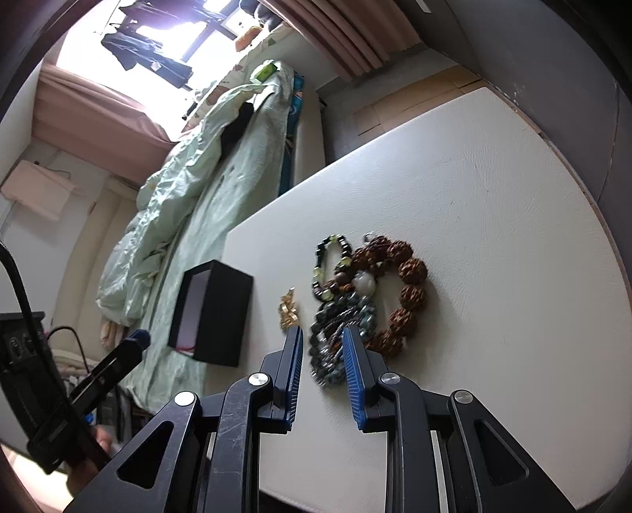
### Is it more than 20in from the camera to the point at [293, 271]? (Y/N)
N

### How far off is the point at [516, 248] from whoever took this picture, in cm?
~11cm

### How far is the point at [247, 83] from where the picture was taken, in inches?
~49in

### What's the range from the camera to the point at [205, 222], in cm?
~53cm

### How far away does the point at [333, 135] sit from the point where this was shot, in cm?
~115cm

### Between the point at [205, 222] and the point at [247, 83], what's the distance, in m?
~1.37m

